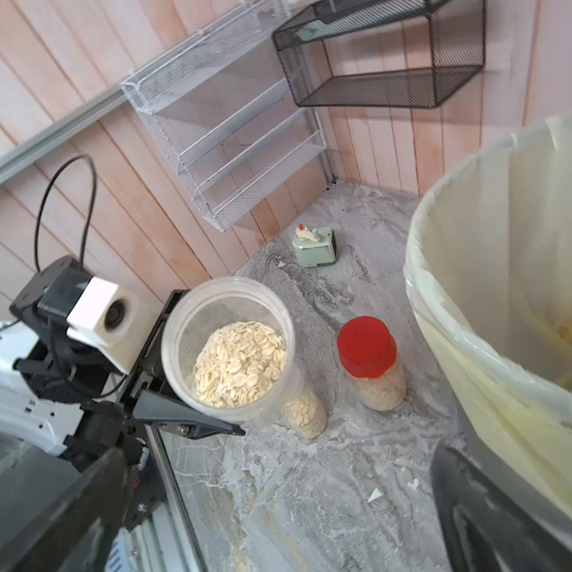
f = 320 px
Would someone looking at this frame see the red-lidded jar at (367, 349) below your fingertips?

no

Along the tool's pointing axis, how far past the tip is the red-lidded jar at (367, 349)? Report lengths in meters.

0.249 meters

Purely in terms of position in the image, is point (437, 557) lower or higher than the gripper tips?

lower

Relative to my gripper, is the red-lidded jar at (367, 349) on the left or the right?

right

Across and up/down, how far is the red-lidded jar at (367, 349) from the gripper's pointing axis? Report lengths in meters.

0.097 meters right; 0.148 meters down

